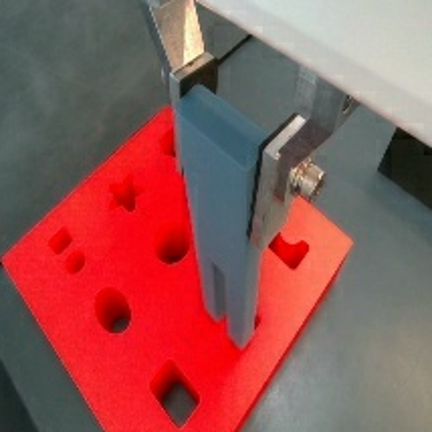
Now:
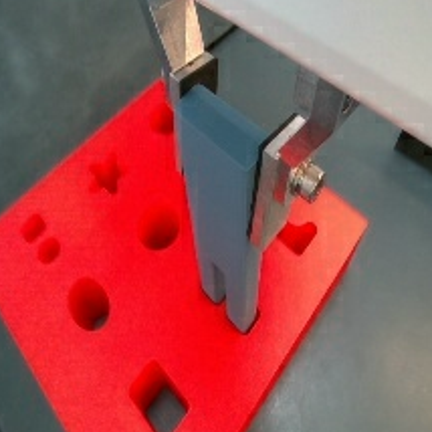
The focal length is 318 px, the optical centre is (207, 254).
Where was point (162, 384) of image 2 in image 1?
[175, 380]
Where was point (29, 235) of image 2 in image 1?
[56, 247]
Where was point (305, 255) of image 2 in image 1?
[299, 269]
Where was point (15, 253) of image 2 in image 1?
[44, 263]
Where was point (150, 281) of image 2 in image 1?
[165, 291]
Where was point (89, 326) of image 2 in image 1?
[109, 327]
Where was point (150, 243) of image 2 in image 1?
[164, 257]
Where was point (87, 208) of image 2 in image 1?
[108, 224]
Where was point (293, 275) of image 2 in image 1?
[288, 287]
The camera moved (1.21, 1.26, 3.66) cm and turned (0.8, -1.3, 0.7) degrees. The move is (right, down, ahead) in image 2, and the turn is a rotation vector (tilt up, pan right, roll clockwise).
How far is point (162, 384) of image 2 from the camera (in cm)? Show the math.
In image 1: (175, 380)
Lens distortion: small, but non-square pixels can throw off triangulation
Estimated depth ≈ 23.5 cm
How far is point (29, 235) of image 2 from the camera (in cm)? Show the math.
In image 1: (56, 247)
Lens distortion: small
With the camera's turn undone = (56, 247) rotated by (-0.8, 1.3, -0.7) degrees = (65, 253)
Shift in x = 65 - 29 = 36 px
Pixels from centre = 65 - 207 = -142 px
Depth = (focal length × move right - pixels from centre × move ahead) / shift = (318 × 1.21 - (-142) × 3.66) / 36 = (384.78 - (-519.72)) / 36 = 904.5 / 36 = 25.1 cm
